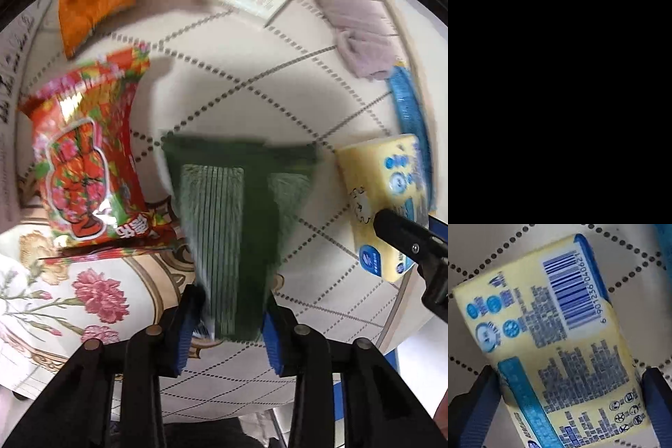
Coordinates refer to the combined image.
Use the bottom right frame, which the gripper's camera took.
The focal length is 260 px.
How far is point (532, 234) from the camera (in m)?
0.140
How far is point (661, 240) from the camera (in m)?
0.123
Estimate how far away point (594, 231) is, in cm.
13.8
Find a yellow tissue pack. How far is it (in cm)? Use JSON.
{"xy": [556, 342], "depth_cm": 10.1}
